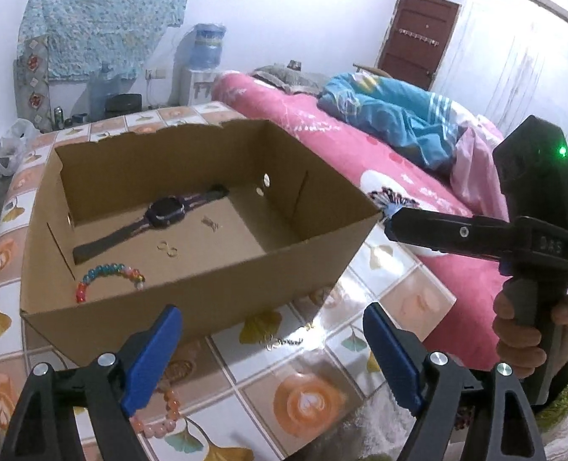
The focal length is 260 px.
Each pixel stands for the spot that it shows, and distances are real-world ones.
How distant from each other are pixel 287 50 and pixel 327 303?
2.474m

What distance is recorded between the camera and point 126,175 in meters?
0.279

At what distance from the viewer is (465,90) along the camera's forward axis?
6.231 ft

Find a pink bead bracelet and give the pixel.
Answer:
(164, 414)

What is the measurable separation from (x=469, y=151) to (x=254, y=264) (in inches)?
26.88

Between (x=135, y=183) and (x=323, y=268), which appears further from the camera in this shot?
(x=135, y=183)

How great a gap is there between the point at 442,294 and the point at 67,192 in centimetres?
51.5

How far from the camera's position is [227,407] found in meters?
0.177

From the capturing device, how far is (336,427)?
0.185 m

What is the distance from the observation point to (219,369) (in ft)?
0.660

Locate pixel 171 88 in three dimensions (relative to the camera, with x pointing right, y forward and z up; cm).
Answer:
(-93.8, 179.5, 121.2)

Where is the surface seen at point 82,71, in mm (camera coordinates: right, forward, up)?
(-1486, 1201, 1221)

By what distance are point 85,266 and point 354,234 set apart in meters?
0.290

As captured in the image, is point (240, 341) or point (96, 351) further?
point (240, 341)

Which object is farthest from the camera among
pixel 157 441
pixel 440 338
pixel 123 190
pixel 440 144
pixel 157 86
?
pixel 157 86

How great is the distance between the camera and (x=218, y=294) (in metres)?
0.170

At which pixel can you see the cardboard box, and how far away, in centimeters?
[204, 292], 15.7 centimeters

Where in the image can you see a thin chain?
(282, 342)

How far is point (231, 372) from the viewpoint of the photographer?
20.2 centimetres

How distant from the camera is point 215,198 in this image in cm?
36.3
